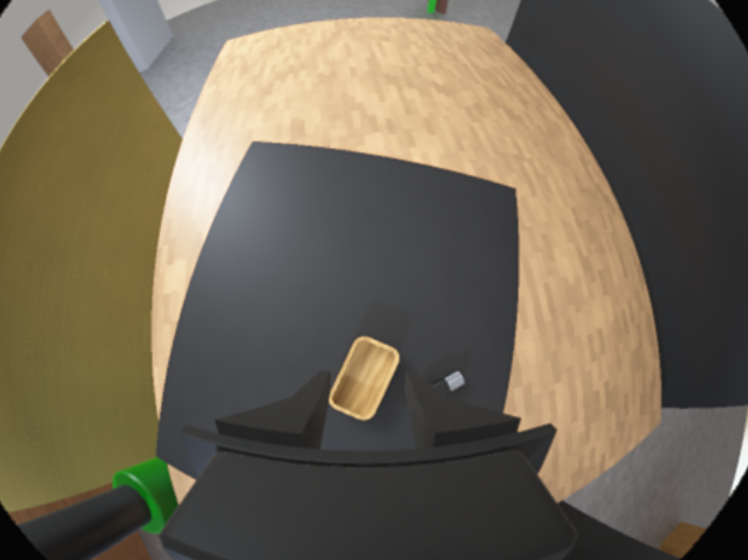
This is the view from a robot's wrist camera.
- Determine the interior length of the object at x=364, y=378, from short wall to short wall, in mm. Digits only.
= 62
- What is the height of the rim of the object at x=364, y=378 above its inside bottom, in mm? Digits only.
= 12
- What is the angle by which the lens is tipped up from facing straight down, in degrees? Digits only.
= 15
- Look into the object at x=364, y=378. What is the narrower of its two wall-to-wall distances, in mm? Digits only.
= 35
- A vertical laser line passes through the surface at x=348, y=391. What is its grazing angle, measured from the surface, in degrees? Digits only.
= 90
